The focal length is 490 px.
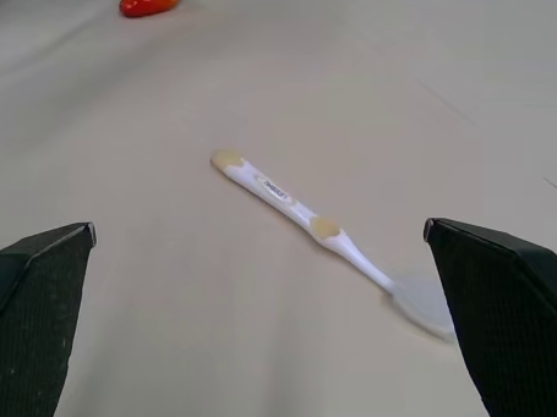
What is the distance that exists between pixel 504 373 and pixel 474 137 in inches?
12.02

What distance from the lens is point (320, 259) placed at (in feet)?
0.869

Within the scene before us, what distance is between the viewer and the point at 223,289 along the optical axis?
24.7 centimetres

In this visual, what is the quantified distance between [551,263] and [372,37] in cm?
43.8

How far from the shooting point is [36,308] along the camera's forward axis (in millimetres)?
71

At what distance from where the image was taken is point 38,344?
71 millimetres

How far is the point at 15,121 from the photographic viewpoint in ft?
1.138

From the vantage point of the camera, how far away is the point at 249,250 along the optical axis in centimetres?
26.7

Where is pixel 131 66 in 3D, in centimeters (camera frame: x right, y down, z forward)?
(-13.0, -12.5, 41.3)

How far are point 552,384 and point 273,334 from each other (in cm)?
17.0

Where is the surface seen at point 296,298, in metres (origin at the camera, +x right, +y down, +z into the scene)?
(0.009, 0.045, 0.245)

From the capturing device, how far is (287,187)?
1.002 ft

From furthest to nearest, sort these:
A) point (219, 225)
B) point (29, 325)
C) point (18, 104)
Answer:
point (18, 104), point (219, 225), point (29, 325)

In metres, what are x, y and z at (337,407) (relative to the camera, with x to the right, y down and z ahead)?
(0.024, 0.083, 0.205)

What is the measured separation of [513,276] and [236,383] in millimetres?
159

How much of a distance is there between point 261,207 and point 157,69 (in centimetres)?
19.7

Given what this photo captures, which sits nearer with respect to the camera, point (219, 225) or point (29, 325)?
point (29, 325)

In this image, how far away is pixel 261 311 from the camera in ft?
0.783

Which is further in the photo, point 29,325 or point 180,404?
point 180,404

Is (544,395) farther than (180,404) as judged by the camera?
No

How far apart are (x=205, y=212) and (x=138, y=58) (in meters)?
0.213

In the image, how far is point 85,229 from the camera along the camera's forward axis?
0.095 m

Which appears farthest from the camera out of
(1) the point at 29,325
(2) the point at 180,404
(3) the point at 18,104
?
(3) the point at 18,104
